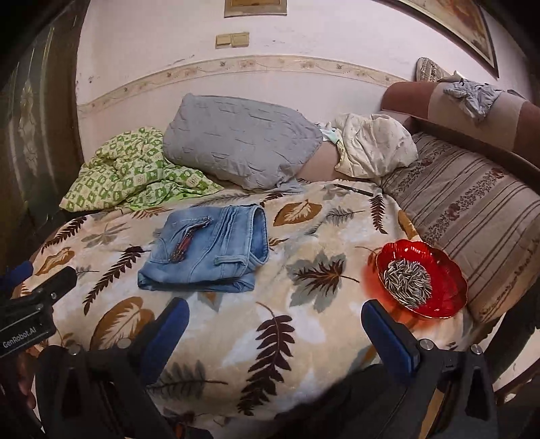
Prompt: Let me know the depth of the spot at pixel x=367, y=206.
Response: 606 mm.

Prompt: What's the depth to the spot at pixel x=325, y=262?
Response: The depth is 408 mm.

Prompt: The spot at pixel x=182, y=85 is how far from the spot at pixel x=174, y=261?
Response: About 994 mm, straight-line.

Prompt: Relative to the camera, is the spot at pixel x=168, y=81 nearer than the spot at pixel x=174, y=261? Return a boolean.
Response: false

